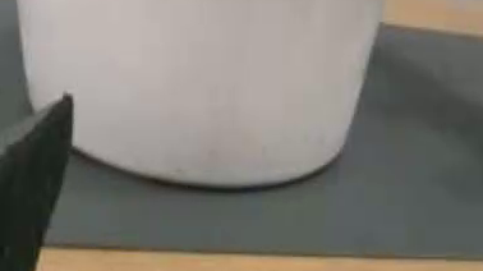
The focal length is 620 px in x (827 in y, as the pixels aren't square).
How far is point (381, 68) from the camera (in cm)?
54.1
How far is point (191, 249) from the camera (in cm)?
28.1
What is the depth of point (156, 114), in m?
0.29
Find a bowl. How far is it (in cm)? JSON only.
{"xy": [199, 32], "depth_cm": 27.9}
